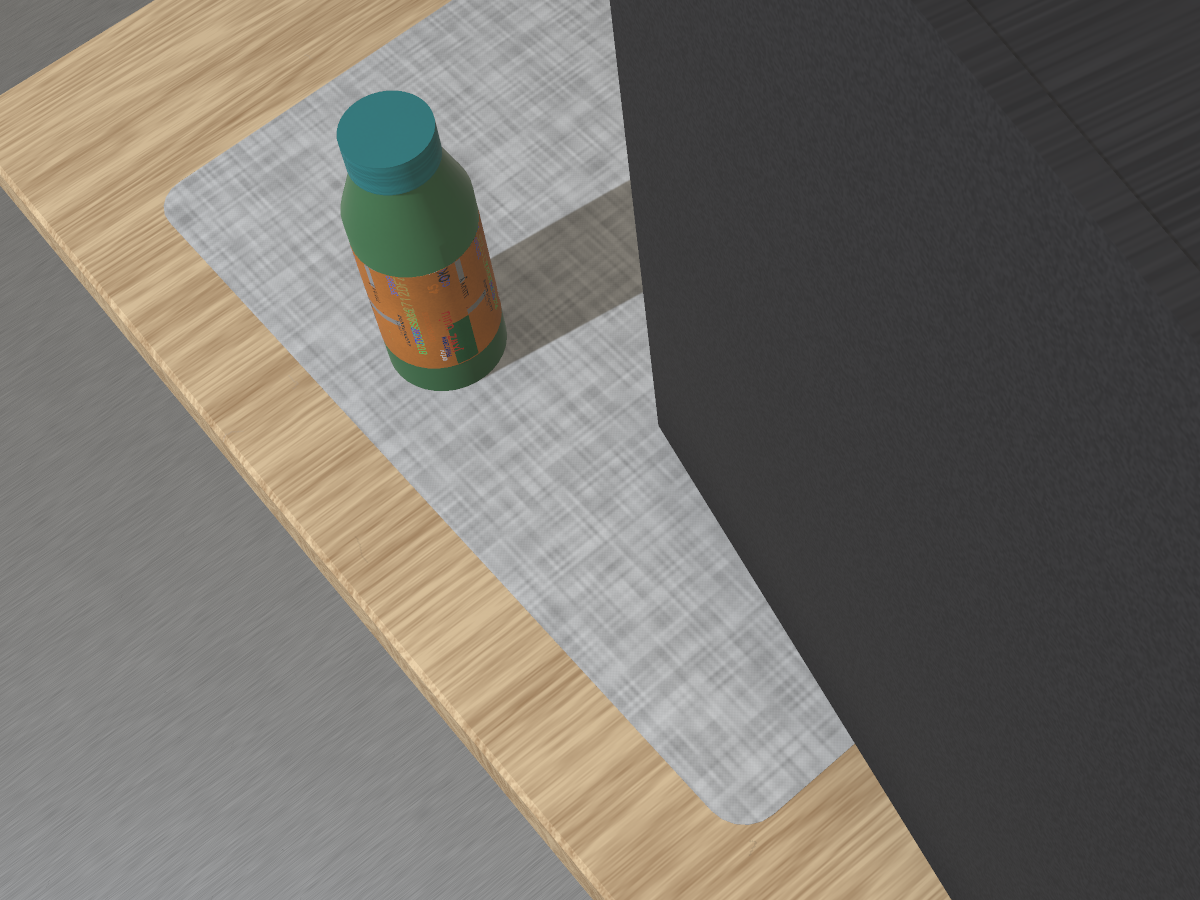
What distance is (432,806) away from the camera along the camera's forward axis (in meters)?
1.51

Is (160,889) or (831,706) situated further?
(160,889)

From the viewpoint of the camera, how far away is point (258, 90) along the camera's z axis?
27.63 inches

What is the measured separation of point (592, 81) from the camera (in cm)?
68.9

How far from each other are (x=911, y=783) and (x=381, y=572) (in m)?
0.19

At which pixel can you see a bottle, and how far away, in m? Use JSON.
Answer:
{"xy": [419, 244], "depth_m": 0.553}

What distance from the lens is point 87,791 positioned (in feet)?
5.06

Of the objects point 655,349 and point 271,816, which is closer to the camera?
point 655,349

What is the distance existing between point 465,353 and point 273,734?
3.328 feet

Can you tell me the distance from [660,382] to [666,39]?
0.606 ft

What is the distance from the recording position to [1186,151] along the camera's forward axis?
0.852 feet

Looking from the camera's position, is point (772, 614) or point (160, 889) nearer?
point (772, 614)

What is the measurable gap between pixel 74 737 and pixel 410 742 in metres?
0.30

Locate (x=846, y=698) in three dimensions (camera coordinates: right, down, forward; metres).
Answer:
(0.073, 0.074, 0.531)

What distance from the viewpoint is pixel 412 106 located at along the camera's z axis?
1.767ft

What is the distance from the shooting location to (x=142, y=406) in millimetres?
1736

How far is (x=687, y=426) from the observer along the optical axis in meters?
0.57

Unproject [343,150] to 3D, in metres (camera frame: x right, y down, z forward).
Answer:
(-0.077, -0.089, 0.532)
